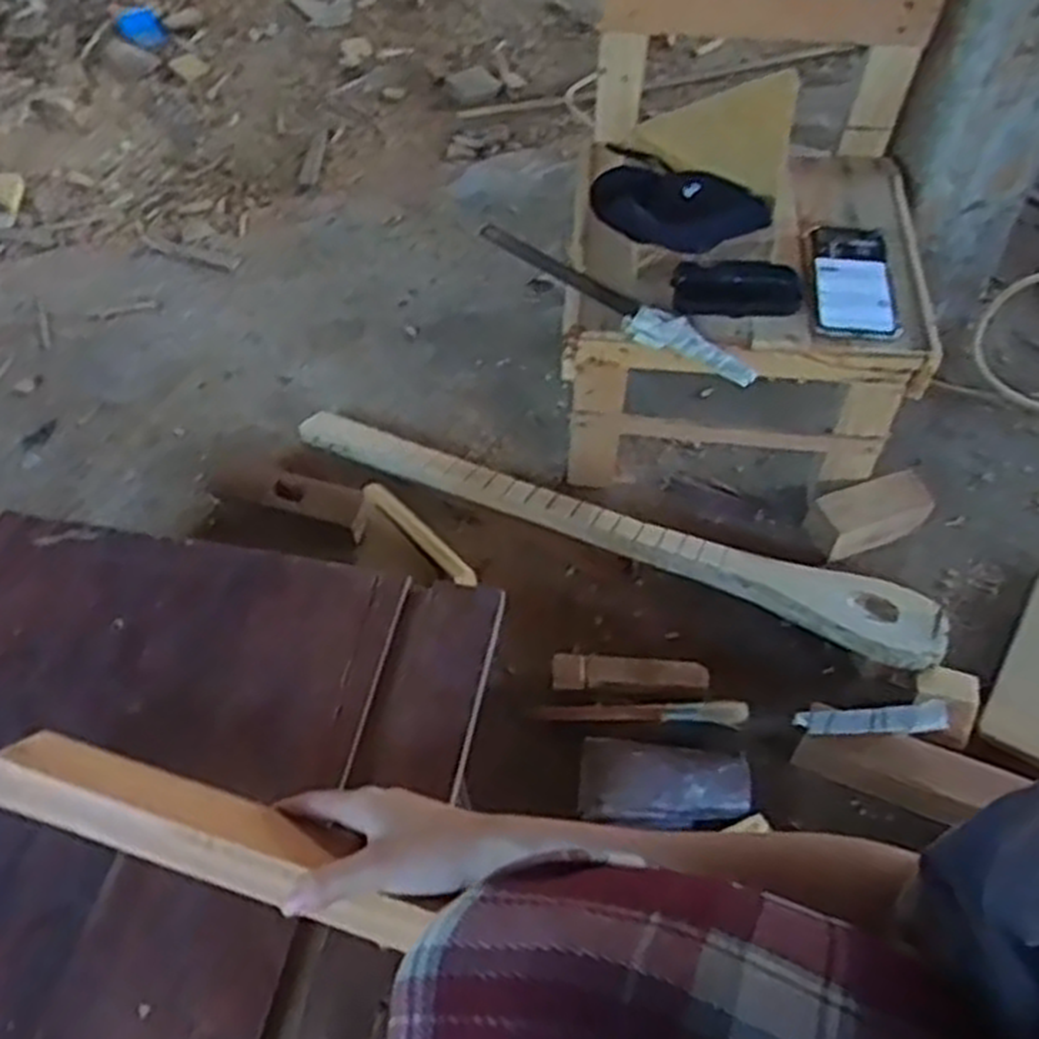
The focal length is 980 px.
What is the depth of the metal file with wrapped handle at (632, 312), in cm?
87.3
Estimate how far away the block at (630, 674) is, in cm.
86.5
